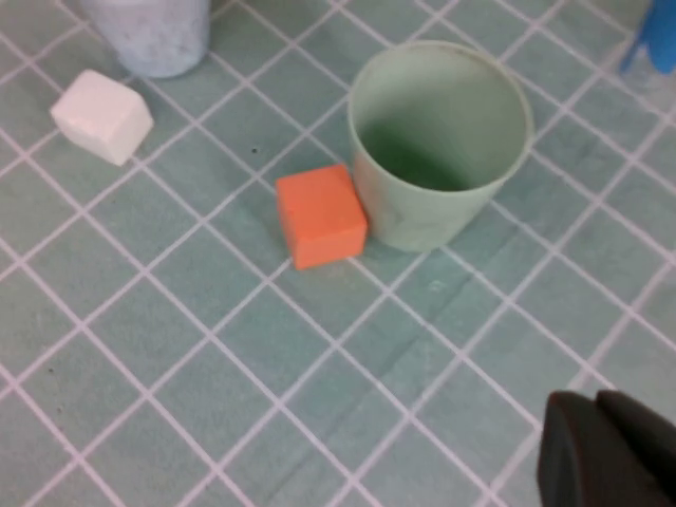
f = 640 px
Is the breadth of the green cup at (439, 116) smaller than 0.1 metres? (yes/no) Yes
